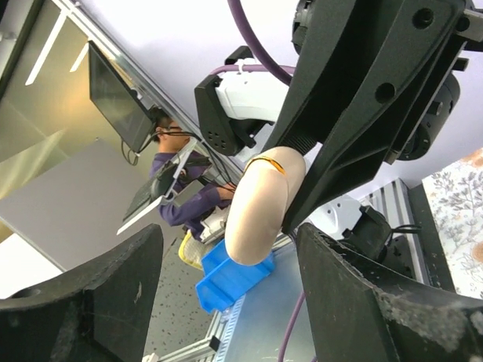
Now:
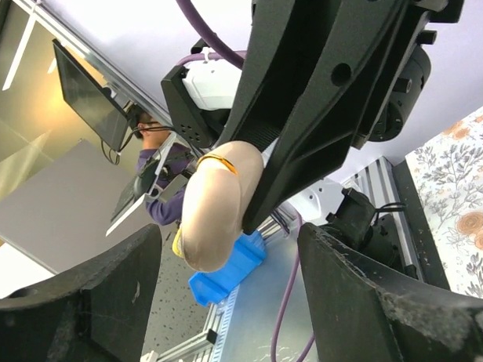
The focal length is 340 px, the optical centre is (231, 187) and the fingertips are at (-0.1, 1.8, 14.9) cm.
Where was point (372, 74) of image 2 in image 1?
[412, 94]
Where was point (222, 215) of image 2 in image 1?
[269, 215]
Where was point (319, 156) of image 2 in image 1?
[354, 167]
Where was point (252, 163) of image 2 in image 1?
[296, 168]
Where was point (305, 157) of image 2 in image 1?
[343, 167]
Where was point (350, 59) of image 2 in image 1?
[395, 80]
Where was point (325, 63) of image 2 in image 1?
[370, 81]
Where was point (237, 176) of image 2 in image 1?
[286, 178]
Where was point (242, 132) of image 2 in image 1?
[286, 139]
